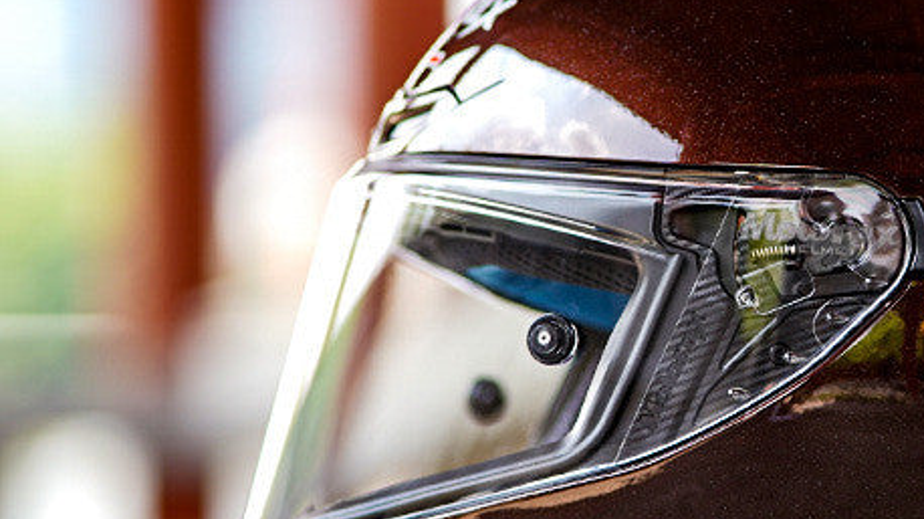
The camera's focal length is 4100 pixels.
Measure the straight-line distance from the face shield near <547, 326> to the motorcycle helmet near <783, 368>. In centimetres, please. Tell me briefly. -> Straight line: 6.3 cm.
